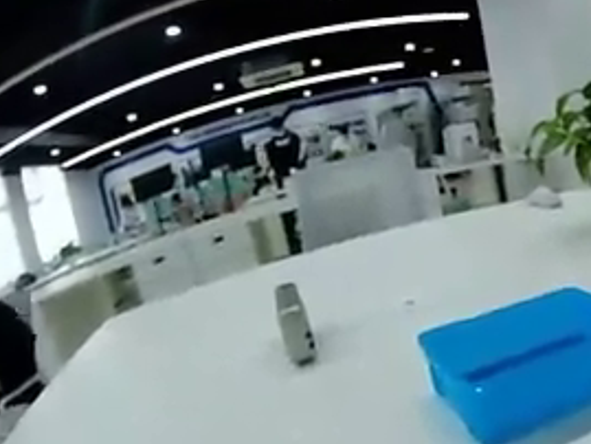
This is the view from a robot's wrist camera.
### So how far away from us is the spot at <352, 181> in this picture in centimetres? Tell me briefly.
The scene depth at the spot at <352, 181> is 174 cm.

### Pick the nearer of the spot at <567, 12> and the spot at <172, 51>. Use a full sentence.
Comparing how far the spot at <567, 12> and the spot at <172, 51> are from the camera, the nearer is the spot at <567, 12>.

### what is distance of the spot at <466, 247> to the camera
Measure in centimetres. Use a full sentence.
The spot at <466, 247> appears at a camera distance of 81 cm.

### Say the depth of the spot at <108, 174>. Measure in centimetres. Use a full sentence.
Measured from the camera, the spot at <108, 174> is 578 cm away.

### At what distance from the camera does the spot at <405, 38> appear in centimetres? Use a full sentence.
The camera is separated from the spot at <405, 38> by 504 cm.

